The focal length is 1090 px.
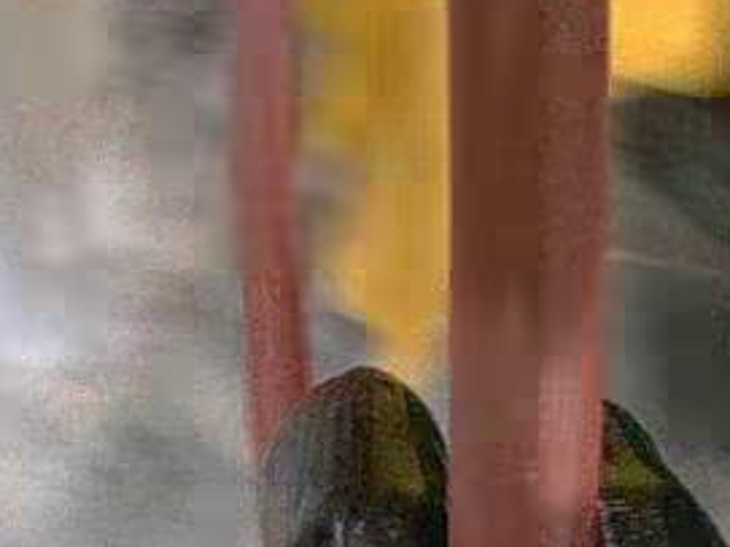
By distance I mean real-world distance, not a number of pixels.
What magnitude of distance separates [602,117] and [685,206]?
38.57 inches

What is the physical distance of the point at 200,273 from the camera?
2.953 ft

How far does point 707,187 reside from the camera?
1020 millimetres

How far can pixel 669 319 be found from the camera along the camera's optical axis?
0.93m

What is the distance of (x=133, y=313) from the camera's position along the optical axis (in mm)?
872

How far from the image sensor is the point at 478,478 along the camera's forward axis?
2.41 inches

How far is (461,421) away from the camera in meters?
0.06

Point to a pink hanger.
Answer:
[526,157]

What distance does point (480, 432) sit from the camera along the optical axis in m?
0.06

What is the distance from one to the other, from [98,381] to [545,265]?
810 millimetres

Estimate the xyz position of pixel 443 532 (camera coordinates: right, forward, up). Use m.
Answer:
(0.005, 0.067, -0.016)

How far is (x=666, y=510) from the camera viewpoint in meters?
0.07

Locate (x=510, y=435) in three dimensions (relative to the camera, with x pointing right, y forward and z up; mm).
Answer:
(8, 61, -9)

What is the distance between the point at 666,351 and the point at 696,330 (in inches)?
1.50
